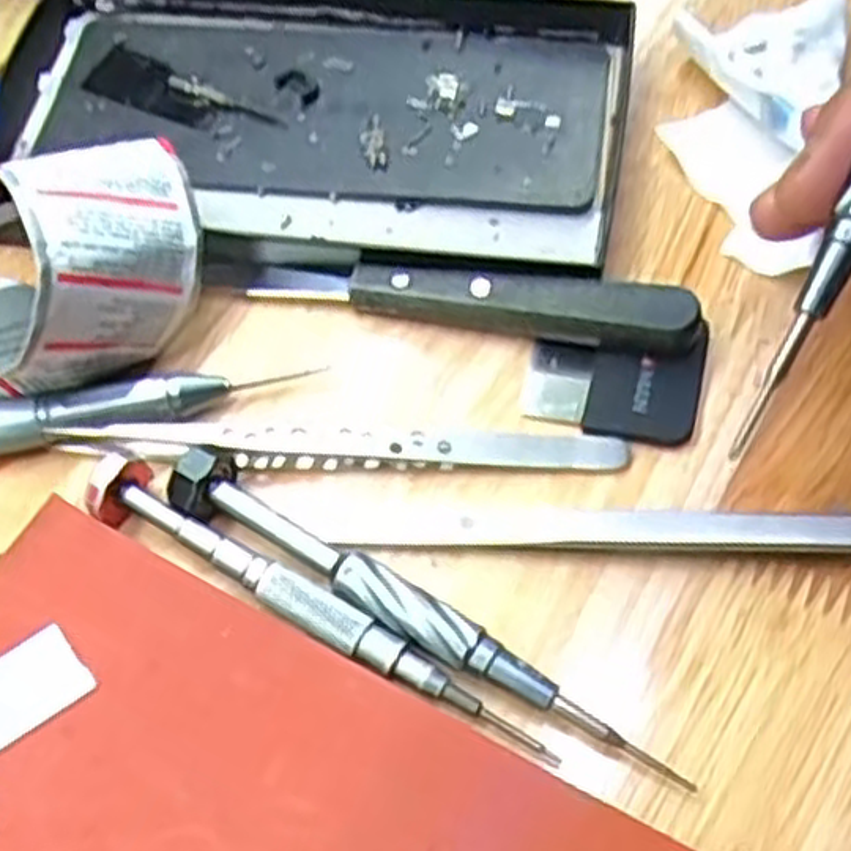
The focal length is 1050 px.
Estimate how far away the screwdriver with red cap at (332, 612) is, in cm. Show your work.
Edges: (86, 498), (560, 762)
Real span ≈ 11.6 cm
Span in pixels = √((560 - 86)² + (762 - 498)²) = 543 px
Distance = focal length × real span / span in pixels = 1050 × 11.6 / 543 = 22.4 cm
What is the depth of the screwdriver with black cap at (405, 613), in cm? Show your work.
Edges: (169, 480), (693, 785)
Real span ≈ 12.9 cm
Span in pixels = √((693 - 169)² + (785 - 480)²) = 606 px
Distance = focal length × real span / span in pixels = 1050 × 12.9 / 606 = 22.4 cm
